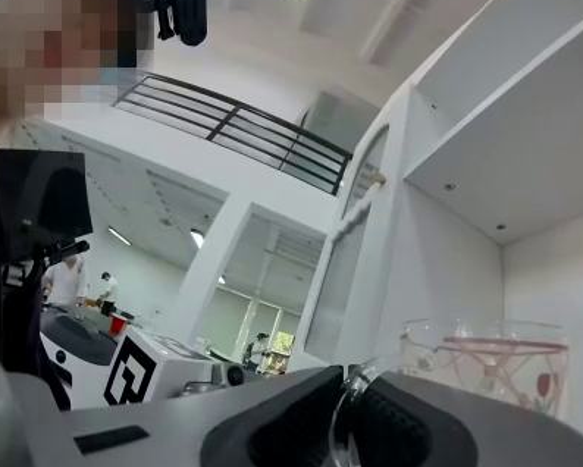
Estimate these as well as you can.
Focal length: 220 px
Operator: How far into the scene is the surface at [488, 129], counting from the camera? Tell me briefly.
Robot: Estimated at 0.17 m.
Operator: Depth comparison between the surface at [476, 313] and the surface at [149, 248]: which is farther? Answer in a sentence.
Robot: I'd go with the surface at [149, 248].
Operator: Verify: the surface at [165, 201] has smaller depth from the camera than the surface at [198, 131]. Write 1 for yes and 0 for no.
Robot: 0
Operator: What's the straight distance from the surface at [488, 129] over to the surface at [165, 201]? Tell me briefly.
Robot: Roughly 3.85 m in a straight line.
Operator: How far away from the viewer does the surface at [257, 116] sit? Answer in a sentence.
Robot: It's roughly 2.79 m from the lens.
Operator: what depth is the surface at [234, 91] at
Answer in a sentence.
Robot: I'd estimate 2.93 m.
